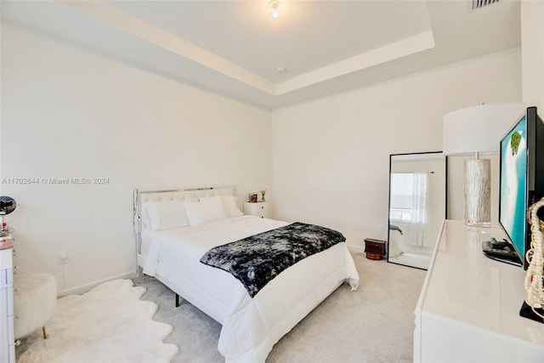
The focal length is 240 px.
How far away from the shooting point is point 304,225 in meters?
2.86

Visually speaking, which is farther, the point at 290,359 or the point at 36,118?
the point at 36,118

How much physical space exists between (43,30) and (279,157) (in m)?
3.66

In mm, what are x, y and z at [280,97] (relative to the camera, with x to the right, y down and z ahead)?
(142, -1482, 4188)

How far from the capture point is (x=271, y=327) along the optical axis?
64.6 inches

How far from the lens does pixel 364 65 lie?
3.13 m

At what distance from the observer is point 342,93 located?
3.95 meters

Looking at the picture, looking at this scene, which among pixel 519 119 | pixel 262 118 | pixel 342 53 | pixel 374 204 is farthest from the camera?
pixel 262 118

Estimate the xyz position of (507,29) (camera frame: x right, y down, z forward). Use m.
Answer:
(2.30, -1.48, 2.32)

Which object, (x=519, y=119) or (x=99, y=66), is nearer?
(x=519, y=119)

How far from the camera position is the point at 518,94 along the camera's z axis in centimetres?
266

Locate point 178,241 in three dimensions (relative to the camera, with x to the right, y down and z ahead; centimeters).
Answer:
(-91, 59, 233)

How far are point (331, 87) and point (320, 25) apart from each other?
132 centimetres

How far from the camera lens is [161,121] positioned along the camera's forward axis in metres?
3.26

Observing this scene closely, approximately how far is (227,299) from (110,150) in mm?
2302

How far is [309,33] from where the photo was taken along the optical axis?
269 centimetres

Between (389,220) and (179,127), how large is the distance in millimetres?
3339

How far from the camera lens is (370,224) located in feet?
12.2

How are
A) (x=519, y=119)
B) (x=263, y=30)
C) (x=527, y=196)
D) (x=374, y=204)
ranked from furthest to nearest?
(x=374, y=204) > (x=263, y=30) > (x=519, y=119) > (x=527, y=196)

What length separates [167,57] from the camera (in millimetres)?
2824

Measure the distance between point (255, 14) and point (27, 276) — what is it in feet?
9.93

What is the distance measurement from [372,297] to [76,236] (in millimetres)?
3223

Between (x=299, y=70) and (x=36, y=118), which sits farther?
(x=299, y=70)
